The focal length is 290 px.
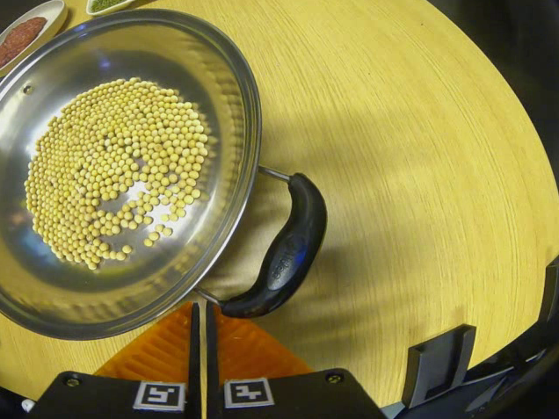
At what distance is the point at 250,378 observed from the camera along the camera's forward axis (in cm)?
8.0

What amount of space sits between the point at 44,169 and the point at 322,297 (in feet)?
0.820

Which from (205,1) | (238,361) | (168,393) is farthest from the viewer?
(205,1)

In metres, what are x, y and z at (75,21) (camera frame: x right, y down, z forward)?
(-0.277, -0.324, 0.242)

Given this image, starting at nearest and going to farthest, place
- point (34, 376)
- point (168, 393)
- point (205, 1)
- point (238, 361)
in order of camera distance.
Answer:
point (168, 393) < point (238, 361) < point (34, 376) < point (205, 1)

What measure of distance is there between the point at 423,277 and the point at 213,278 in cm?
14.8

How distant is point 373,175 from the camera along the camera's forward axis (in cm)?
19.1

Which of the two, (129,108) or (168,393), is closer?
(168,393)

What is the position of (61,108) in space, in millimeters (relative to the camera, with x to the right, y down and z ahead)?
(-194, -106, 183)

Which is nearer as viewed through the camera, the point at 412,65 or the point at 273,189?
the point at 273,189

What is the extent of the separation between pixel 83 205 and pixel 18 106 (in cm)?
14.3

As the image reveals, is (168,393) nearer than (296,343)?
Yes

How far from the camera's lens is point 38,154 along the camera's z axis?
177 mm

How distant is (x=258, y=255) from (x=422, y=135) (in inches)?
6.44

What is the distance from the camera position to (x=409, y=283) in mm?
177

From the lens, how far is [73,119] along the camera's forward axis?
0.598ft

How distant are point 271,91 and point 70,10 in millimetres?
417

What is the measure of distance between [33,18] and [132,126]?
1.334ft

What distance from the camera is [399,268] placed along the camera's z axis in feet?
0.586

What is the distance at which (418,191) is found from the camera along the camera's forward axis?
189 mm

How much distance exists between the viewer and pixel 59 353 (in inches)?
6.25

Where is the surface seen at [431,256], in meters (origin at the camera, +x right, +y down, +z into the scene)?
(0.113, 0.039, 0.180)

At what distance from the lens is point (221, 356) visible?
0.092 m
